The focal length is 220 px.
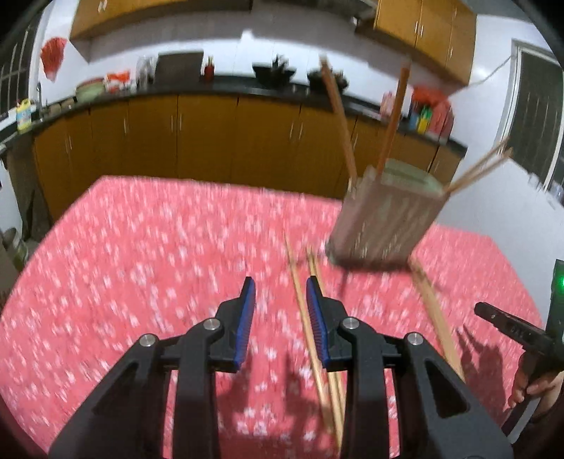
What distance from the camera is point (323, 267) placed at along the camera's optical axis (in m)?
0.30

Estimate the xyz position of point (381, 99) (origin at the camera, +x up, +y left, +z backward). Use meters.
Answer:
(1.227, -0.948, -1.609)

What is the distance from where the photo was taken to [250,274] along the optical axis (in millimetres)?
268

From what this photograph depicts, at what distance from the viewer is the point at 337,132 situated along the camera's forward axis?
1.29 m

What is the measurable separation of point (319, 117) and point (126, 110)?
1.29m

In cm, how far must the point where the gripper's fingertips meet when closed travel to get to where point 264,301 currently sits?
12.1

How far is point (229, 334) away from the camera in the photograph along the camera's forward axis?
0.245 feet

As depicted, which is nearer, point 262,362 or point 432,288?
point 262,362

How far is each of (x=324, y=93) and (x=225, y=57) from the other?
0.88 meters

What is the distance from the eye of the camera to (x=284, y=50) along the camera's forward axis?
4.327 feet

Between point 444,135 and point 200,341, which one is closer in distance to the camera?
point 200,341

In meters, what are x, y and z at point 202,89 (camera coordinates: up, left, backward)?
(0.850, 0.476, -1.043)

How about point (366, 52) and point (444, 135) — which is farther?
point (444, 135)

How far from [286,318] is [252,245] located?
0.12 meters

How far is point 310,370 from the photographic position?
0.18 metres

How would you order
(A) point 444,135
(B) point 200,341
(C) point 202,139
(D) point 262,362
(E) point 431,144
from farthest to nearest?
(A) point 444,135 → (E) point 431,144 → (C) point 202,139 → (D) point 262,362 → (B) point 200,341

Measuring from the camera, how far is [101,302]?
18.0 cm

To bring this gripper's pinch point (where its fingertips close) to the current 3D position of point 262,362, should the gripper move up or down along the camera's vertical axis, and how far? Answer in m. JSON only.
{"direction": "down", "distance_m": 0.094}

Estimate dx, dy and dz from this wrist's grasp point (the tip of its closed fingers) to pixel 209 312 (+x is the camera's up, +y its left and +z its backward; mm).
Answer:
(-54, 77, -84)

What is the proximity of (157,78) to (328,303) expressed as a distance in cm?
205.8

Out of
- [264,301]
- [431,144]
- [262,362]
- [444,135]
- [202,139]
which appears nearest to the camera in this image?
[262,362]

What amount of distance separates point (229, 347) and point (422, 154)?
1867 millimetres

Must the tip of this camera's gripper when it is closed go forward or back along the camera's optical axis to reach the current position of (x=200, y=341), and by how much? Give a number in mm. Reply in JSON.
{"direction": "back", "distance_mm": 64}

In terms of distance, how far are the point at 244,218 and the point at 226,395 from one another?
26.4cm

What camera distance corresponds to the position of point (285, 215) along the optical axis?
14.83 inches

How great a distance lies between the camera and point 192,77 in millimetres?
1343

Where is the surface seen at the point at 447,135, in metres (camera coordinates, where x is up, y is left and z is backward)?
(0.916, -1.610, -1.480)
